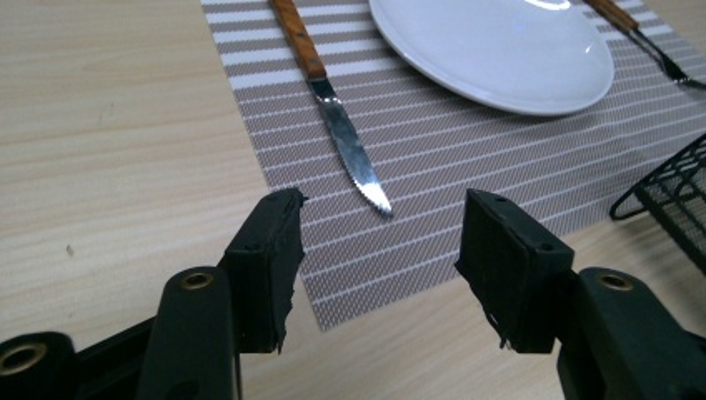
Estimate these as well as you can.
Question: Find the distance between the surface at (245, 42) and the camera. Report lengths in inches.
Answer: 9.6 in.

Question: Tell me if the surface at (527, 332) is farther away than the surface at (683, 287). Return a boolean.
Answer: False

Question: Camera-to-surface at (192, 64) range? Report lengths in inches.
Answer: 8.9 in.

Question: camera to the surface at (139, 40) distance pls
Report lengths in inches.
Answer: 9.0 in.

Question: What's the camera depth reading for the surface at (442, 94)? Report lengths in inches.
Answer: 9.9 in.

